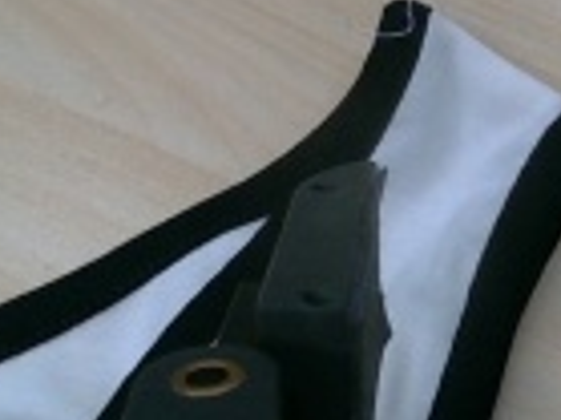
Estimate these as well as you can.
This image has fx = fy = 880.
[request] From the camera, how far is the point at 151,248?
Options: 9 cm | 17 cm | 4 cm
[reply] 17 cm
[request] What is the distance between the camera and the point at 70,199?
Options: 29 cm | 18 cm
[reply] 18 cm
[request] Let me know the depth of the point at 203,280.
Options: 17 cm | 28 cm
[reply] 17 cm
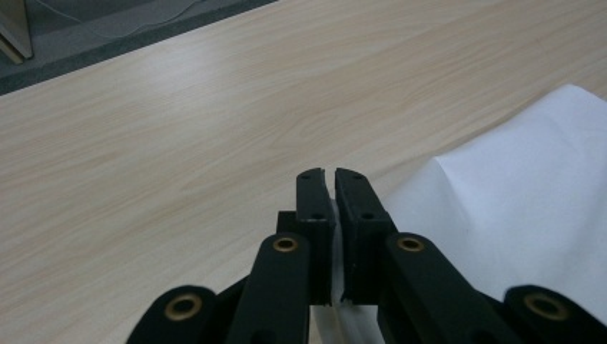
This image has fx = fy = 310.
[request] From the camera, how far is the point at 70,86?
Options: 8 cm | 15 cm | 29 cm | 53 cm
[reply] 29 cm
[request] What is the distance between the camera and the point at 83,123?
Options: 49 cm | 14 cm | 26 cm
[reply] 26 cm
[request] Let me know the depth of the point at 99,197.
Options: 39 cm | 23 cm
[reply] 23 cm
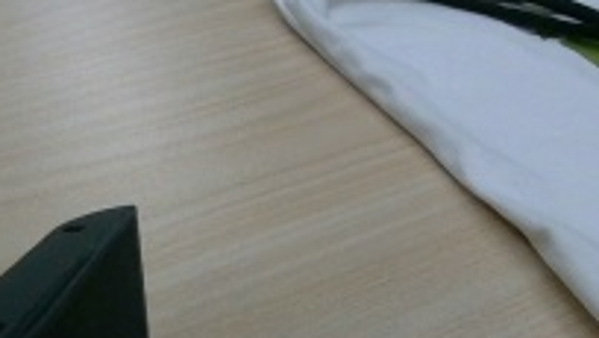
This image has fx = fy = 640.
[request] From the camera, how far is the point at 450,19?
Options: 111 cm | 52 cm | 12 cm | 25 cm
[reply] 25 cm
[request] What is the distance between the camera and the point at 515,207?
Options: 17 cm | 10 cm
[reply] 17 cm
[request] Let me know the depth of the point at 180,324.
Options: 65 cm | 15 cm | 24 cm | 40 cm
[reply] 15 cm
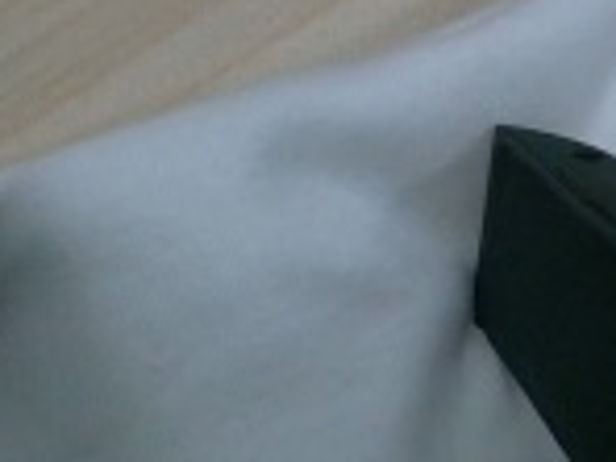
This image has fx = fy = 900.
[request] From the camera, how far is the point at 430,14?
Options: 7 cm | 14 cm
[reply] 14 cm
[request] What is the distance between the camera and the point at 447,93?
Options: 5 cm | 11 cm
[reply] 11 cm
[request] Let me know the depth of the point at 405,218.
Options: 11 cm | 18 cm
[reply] 11 cm
